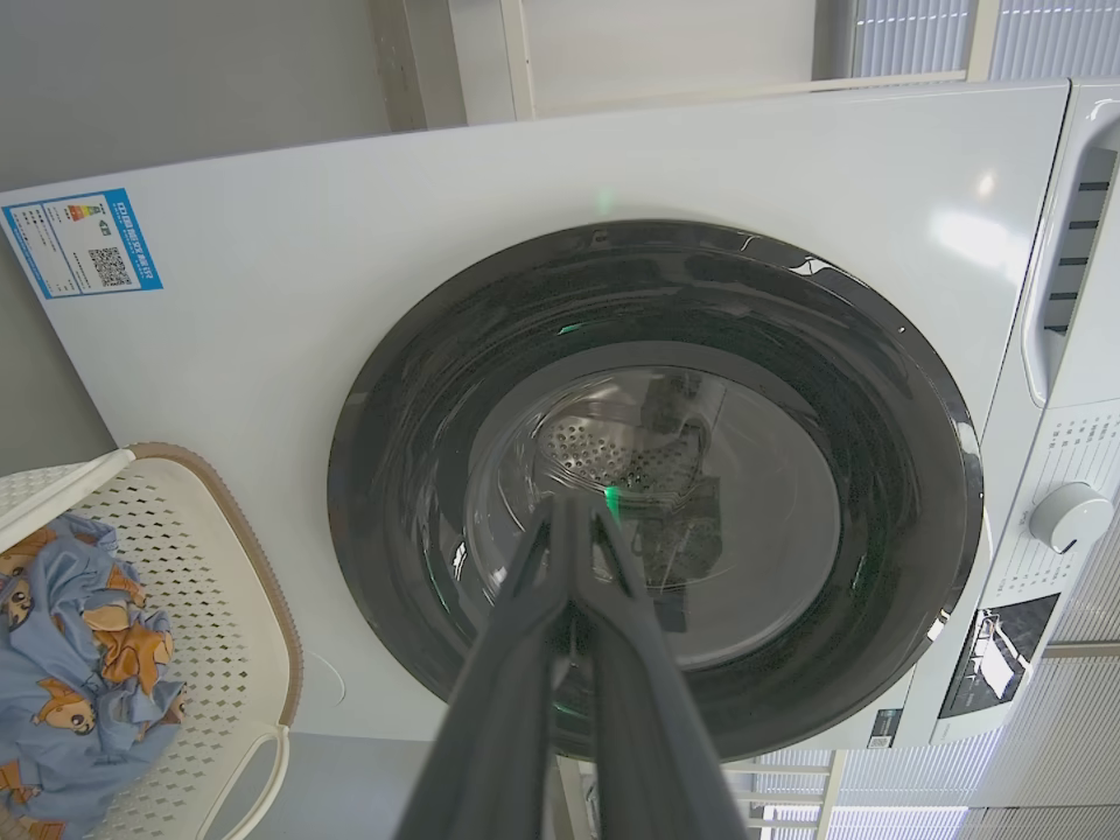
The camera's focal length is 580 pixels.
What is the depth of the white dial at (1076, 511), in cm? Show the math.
Physical size ≈ 5.0 cm
Edge pixels: (1044, 544), (1097, 491)
Size in pixels = √((1097 − 1044)² + (544 − 491)²) = 75 px
Depth = focal length × physical size ÷ size in pixels = 580 × 5.0 ÷ 75 = 38.7 cm
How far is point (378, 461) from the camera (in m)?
0.389
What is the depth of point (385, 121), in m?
0.835
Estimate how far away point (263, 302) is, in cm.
36.8
